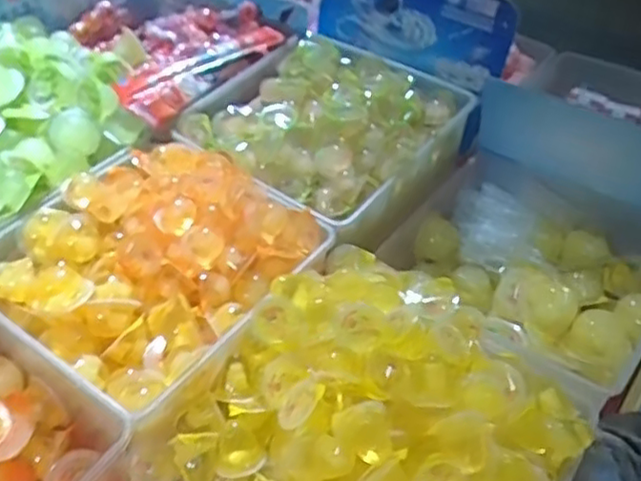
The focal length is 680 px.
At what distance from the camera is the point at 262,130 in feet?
2.76

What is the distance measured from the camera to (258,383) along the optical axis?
0.62m

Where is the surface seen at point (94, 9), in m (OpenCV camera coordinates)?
(-0.342, -0.350, 1.030)

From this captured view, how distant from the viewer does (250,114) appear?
2.893ft

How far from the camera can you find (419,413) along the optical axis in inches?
23.03

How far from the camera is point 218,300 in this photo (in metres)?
0.67

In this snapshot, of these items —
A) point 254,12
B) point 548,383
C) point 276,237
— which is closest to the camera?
point 548,383

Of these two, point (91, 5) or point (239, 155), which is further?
point (91, 5)

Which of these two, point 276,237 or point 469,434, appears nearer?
point 469,434

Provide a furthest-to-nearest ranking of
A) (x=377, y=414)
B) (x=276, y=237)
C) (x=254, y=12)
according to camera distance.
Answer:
(x=254, y=12), (x=276, y=237), (x=377, y=414)

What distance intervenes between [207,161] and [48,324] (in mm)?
247

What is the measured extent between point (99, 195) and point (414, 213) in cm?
37.9

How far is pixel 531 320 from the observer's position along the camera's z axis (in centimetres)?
77.3

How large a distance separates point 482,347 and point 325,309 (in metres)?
0.16

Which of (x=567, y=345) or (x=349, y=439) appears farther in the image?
(x=567, y=345)

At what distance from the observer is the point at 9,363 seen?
65.7cm

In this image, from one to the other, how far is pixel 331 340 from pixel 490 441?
157mm

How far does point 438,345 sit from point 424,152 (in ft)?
0.95

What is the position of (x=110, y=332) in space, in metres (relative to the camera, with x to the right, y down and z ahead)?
(-0.206, 0.090, 0.668)

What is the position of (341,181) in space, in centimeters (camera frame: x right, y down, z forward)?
(2.4, -6.9, 79.8)

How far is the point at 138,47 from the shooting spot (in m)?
1.01

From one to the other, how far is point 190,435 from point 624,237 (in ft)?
2.17

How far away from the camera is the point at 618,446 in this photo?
0.70 meters
